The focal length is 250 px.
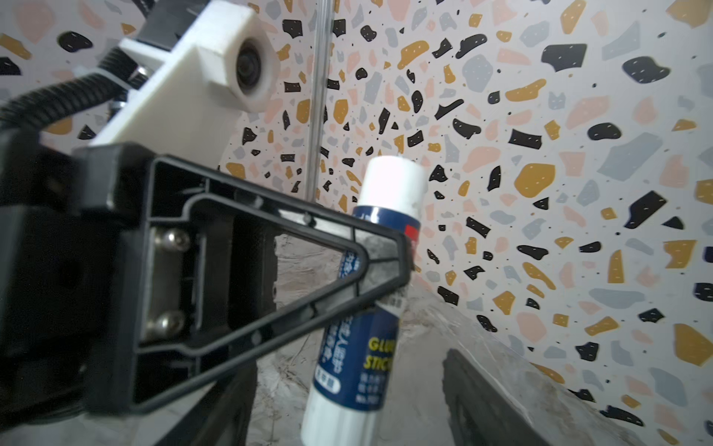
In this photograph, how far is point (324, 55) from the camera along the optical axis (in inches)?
27.18

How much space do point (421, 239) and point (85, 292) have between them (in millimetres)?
652

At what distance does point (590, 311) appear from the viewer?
0.46 meters

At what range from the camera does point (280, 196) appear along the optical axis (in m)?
0.08

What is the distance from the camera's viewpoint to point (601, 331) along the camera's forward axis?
45.9cm

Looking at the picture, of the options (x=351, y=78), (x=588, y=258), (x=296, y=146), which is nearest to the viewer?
(x=588, y=258)

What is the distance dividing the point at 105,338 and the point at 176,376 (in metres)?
0.02

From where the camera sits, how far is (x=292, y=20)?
0.62 meters

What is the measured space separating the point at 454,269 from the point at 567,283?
8.43 inches

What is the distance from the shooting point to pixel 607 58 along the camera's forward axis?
374mm

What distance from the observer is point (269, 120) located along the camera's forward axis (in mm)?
680

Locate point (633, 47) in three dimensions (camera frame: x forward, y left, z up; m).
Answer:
(0.356, -0.402, 0.231)

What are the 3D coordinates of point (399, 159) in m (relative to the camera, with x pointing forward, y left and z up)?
(0.087, -0.017, 0.020)

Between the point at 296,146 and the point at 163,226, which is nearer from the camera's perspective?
the point at 163,226

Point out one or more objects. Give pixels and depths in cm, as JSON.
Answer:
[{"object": "uncapped blue-and-white glue stick", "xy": [358, 348], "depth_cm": 7.5}]

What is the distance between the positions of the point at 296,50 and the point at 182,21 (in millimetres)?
659

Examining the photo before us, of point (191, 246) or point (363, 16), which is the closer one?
point (191, 246)

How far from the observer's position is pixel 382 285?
7.3cm
